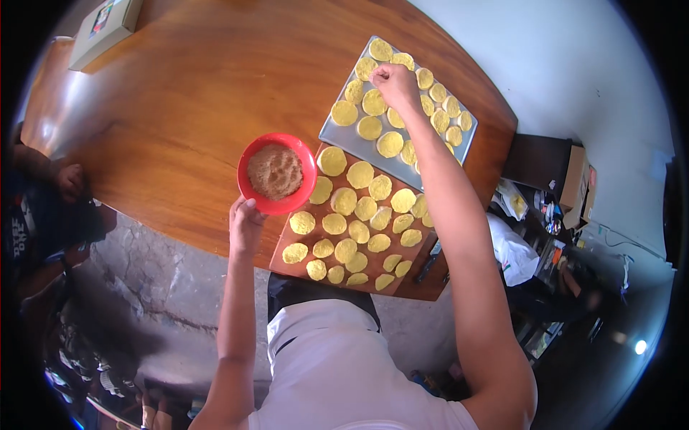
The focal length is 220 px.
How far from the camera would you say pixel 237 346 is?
31.5 centimetres

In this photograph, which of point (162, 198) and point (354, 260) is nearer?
point (162, 198)

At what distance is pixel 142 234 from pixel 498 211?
112.68 inches

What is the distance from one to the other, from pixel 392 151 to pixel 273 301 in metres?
0.503

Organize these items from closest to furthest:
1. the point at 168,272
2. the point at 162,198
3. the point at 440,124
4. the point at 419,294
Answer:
the point at 162,198 → the point at 440,124 → the point at 419,294 → the point at 168,272

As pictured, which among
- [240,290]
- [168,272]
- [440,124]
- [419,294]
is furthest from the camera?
[168,272]

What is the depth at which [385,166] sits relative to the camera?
57.8 centimetres

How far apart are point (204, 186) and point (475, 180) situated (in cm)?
82.2

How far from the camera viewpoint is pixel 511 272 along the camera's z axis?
1306mm

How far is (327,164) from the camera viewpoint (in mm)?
490

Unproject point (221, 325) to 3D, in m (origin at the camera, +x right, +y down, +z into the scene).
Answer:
(-0.231, 0.213, 0.332)

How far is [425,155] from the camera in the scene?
324 millimetres

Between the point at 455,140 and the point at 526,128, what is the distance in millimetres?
580

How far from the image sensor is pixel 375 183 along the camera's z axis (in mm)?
542

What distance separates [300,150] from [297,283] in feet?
1.169

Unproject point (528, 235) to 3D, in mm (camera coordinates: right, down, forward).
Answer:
(1928, 234, 1699)

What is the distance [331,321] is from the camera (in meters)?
0.451

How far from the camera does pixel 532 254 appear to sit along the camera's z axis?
1187 mm

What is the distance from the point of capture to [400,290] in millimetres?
749

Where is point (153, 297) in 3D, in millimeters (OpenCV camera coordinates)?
(-1487, 659, 1149)

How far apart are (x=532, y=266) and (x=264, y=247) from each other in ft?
5.973

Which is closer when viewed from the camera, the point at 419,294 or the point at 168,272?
the point at 419,294

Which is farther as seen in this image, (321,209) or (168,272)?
(168,272)
